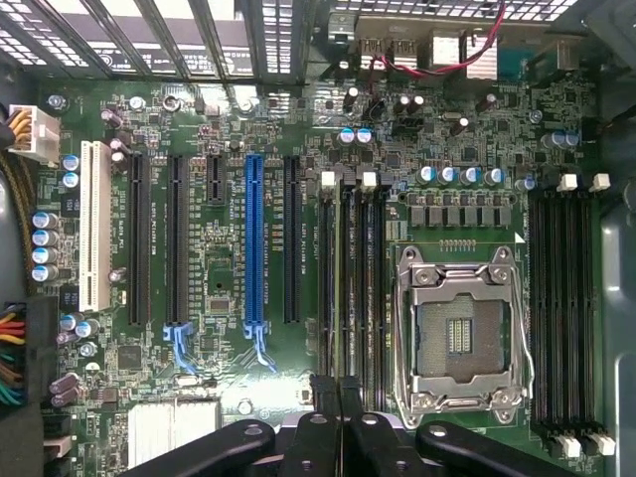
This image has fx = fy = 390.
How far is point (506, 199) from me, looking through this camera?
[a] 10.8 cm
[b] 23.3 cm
[b] 23.3 cm
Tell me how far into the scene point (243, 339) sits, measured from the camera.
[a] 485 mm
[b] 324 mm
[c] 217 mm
[c] 217 mm
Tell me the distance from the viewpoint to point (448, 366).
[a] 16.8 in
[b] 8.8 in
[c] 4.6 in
[b] 8.8 in
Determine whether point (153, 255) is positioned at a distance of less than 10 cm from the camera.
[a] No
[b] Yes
[a] No
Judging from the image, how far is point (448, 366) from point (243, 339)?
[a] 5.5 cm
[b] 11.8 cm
[b] 11.8 cm
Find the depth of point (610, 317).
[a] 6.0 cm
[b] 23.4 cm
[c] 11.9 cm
[b] 23.4 cm
